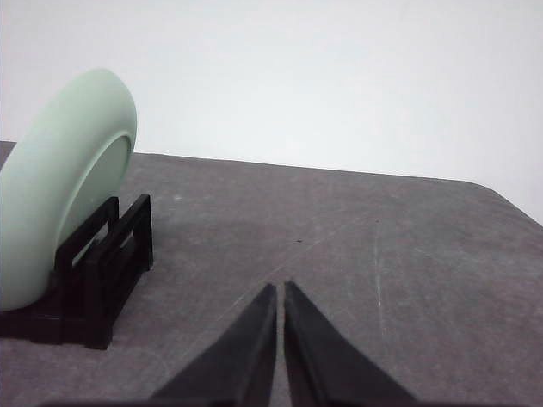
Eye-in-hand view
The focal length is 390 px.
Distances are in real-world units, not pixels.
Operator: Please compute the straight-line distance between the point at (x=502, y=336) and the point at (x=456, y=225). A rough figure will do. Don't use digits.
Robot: Two hundred thirty-eight millimetres
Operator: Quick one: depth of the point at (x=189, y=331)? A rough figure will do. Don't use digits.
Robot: Three hundred eighteen millimetres
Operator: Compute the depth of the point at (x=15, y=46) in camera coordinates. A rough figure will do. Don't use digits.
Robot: Six hundred forty-seven millimetres
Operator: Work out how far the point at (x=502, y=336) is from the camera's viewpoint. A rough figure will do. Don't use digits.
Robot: Three hundred forty-five millimetres
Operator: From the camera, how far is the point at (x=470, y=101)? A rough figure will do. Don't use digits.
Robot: Six hundred eighty-five millimetres
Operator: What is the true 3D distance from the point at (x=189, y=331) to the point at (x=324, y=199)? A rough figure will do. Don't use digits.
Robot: Three hundred thirty-five millimetres
